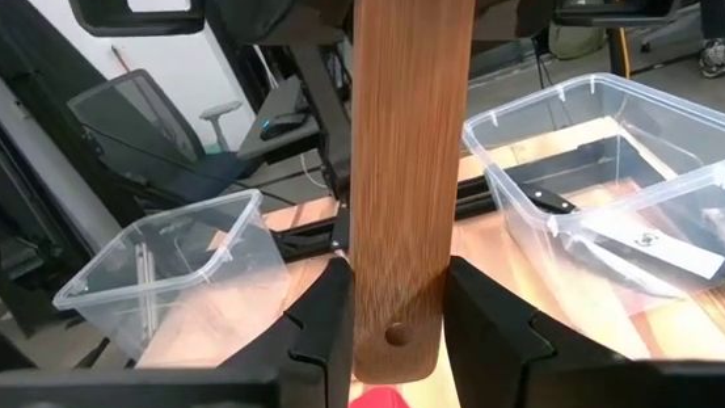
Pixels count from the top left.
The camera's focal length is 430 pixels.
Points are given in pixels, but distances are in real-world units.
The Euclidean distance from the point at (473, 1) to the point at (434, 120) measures 2 cm.
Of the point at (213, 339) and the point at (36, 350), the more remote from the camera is the point at (36, 350).
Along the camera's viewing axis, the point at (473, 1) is 8 cm out.
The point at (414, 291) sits 10 cm from the camera.
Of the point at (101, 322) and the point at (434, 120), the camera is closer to the point at (434, 120).
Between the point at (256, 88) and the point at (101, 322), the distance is 324 cm.
